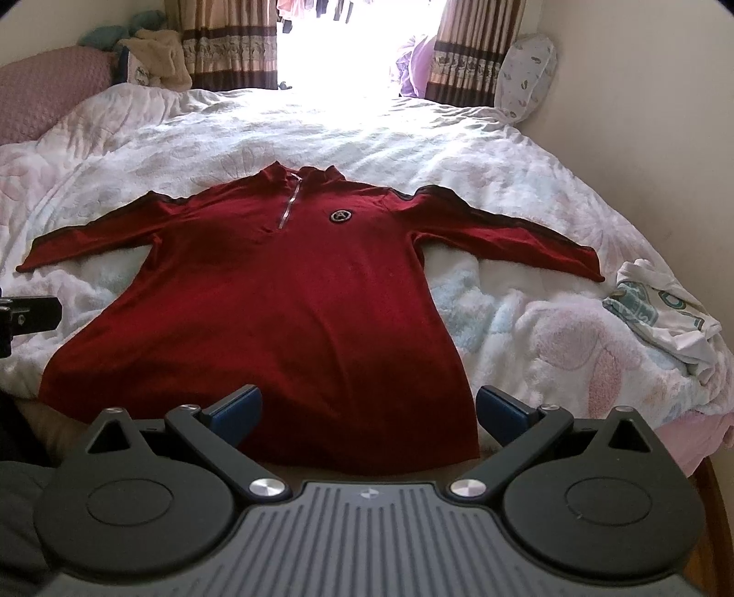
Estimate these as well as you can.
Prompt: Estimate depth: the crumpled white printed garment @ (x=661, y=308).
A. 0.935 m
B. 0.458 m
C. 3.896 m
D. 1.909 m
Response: B

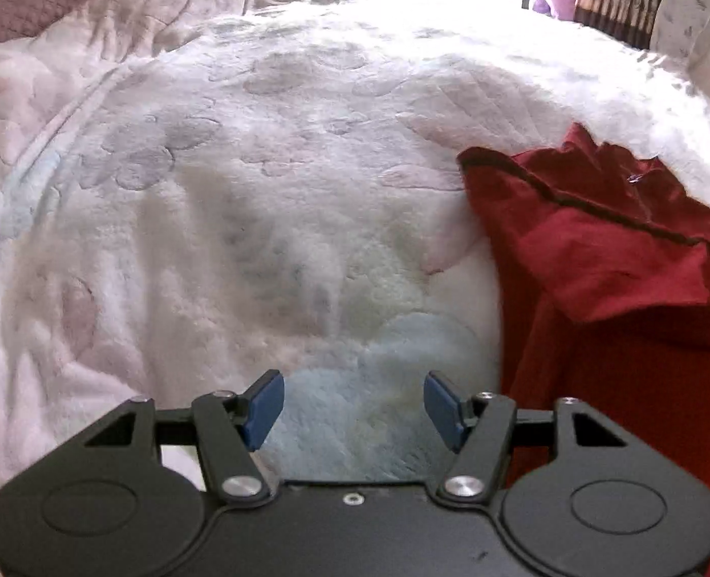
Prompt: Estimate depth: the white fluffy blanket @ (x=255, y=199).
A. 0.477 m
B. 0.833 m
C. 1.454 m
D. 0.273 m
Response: D

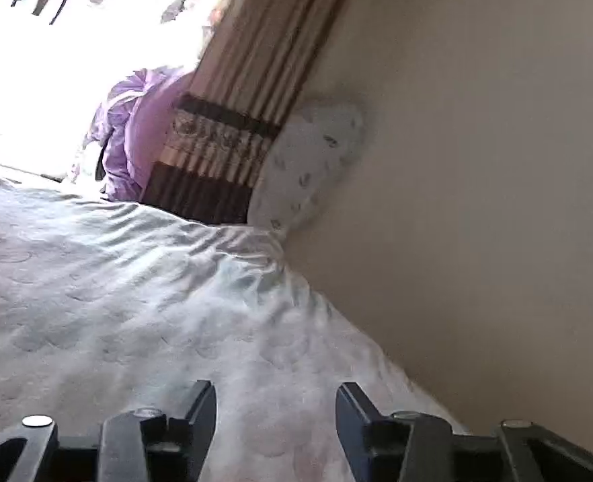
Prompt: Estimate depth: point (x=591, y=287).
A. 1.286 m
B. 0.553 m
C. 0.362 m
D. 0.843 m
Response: A

